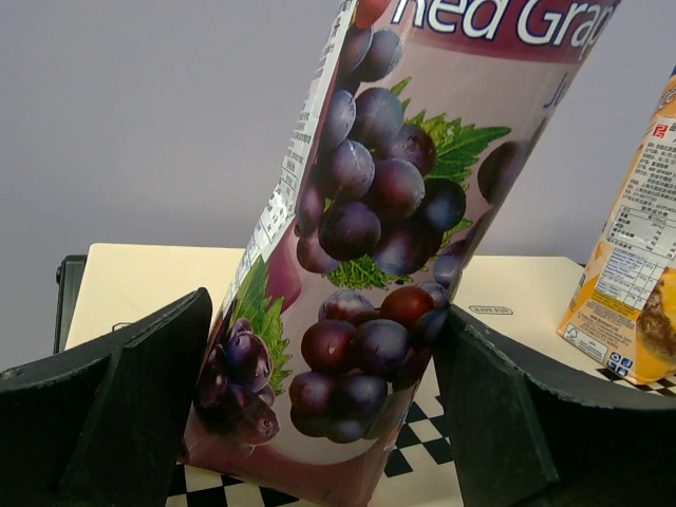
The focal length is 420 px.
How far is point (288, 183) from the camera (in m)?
0.107
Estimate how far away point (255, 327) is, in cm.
11.2
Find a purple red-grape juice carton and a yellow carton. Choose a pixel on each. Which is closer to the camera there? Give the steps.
Purple red-grape juice carton: pixel (435, 95), depth ≈ 8.6 cm
Yellow carton: pixel (620, 314), depth ≈ 26.4 cm
Comparison: 8.6 < 26.4
Answer: purple red-grape juice carton
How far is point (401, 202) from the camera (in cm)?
9.5
